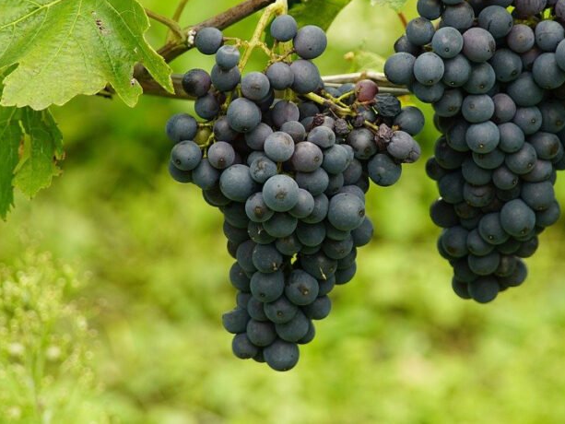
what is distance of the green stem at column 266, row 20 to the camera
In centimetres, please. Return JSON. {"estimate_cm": 55}
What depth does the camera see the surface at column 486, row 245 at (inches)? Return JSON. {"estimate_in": 24}
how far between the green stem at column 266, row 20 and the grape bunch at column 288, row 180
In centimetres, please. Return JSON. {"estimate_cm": 6}
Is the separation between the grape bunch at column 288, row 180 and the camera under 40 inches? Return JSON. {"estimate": true}
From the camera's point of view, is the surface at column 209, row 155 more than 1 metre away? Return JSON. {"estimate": false}
